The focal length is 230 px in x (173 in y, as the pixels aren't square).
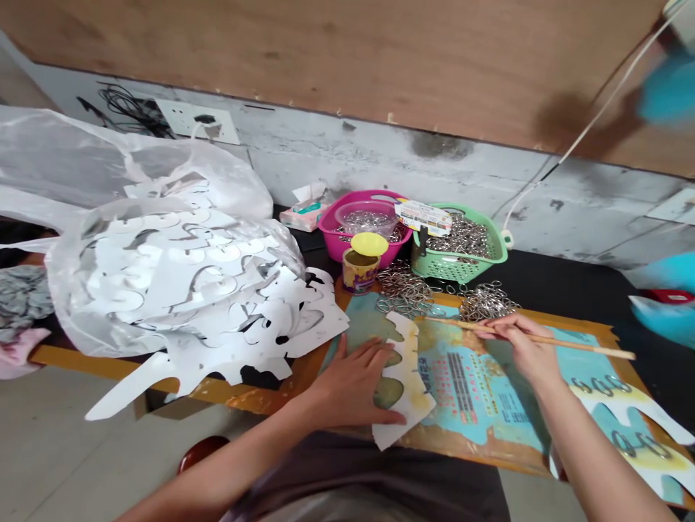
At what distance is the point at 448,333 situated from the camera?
39.4 centimetres

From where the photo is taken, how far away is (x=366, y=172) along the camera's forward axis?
1.864 ft

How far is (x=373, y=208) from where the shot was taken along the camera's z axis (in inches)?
24.08

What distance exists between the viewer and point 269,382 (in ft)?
1.092

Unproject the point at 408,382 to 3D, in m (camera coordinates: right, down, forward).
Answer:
(0.092, 0.241, 0.326)

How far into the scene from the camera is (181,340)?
338 millimetres

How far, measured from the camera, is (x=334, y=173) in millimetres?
602

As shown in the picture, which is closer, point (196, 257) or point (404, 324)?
point (196, 257)

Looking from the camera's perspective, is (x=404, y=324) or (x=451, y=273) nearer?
(x=404, y=324)

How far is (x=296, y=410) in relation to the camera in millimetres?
271

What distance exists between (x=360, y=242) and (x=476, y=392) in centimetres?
36.3

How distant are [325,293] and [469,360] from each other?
0.966 ft

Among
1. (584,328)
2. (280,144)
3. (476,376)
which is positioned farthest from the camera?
(280,144)

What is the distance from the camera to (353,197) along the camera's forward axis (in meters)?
0.578

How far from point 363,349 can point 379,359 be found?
0.038 meters

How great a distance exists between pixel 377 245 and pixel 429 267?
147 millimetres

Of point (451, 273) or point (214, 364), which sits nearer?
point (214, 364)

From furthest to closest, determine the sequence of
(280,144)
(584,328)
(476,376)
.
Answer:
(280,144) > (584,328) > (476,376)

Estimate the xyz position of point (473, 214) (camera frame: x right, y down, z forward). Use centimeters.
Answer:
(33.1, -16.1, 55.6)

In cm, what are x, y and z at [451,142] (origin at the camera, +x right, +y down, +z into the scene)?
(21.6, -32.5, 44.9)

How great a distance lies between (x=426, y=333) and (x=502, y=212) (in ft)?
1.454

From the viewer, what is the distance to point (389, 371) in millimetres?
341

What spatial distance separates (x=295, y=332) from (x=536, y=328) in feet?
1.171
